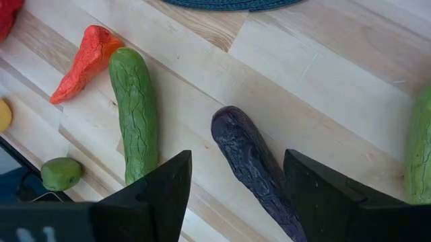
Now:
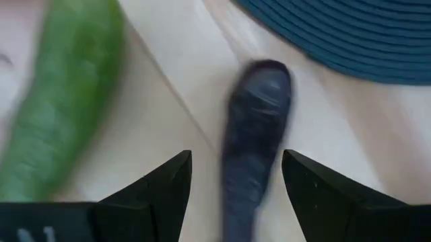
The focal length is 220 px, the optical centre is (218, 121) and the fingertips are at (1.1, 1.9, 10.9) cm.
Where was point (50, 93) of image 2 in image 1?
[126, 107]
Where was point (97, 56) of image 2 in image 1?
[134, 81]
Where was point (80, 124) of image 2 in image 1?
[145, 117]
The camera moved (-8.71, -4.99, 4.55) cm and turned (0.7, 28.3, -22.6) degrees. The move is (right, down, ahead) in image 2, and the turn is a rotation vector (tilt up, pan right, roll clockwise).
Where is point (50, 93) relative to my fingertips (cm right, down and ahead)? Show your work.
Same point in image 1: (126, 107)
Lens distortion: small
With the camera's turn undone = (126, 107) rotated by (-0.7, -28.3, 22.6) degrees = (-28, 27)
Parallax in x = -28 − 50 = -78 px
Pixels from centre = -28 − 218 = -246 px
Depth = (focal length × move right − pixels from centre × move ahead) ÷ parallax = (220 × (-8.71) − (-246) × 4.55) ÷ (-78) = (-1916.2 − (-1119.3)) ÷ (-78) = -796.9 ÷ (-78) = 10.2 cm
Right of the camera = (x − centre x) × depth ÷ focal length = (50 − 218) × 10.2 ÷ 220 = -7.8 cm
Down from the camera = (y − centre y) × depth ÷ focal length = (93 − 121) × 10.2 ÷ 220 = -1.3 cm
Offset = (right, down, depth) − fingertips = (-7.8, -1.3, 10.2) − (1.1, 1.9, 10.9) = (-8.9, -3.2, -0.7) cm
Would closing now pinch that exact spot? no
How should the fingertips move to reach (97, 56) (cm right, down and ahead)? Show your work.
Same point in image 1: (134, 81)
Lens distortion: small
With the camera's turn undone = (134, 81) rotated by (-0.7, -28.3, 22.6) degrees = (4, 2)
Parallax in x = 4 − 97 = -93 px
Pixels from centre = 4 − 218 = -214 px
Depth = (focal length × move right − pixels from centre × move ahead) ÷ parallax = (220 × (-8.71) − (-214) × 4.55) ÷ (-93) = (-1916.2 − (-973.7)) ÷ (-93) = -942.5 ÷ (-93) = 10.1 cm
Right of the camera = (x − centre x) × depth ÷ focal length = (97 − 218) × 10.1 ÷ 220 = -5.6 cm
Down from the camera = (y − centre y) × depth ÷ focal length = (56 − 121) × 10.1 ÷ 220 = -3.0 cm
Offset = (right, down, depth) − fingertips = (-5.6, -3.0, 10.1) − (1.1, 1.9, 10.9) = (-6.7, -4.9, -0.8) cm
Would closing now pinch that exact spot? no
